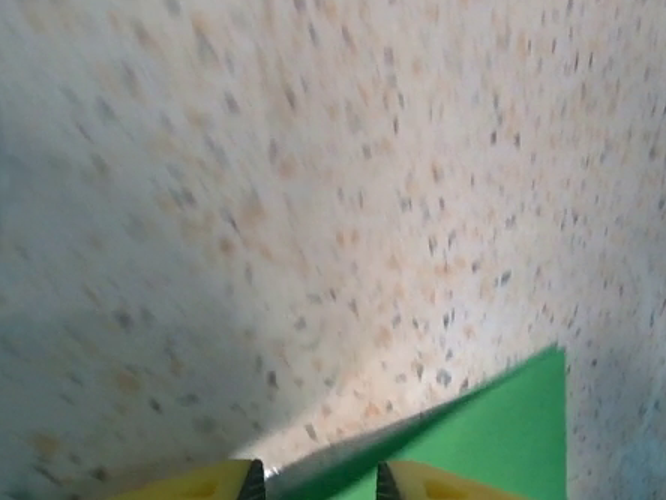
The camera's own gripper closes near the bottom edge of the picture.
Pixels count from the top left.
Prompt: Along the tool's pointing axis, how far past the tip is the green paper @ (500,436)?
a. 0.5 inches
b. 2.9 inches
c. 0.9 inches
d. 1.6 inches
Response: d.

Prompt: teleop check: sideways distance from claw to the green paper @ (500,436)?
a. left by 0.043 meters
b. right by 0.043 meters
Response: b.

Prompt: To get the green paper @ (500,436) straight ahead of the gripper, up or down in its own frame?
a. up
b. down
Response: b.

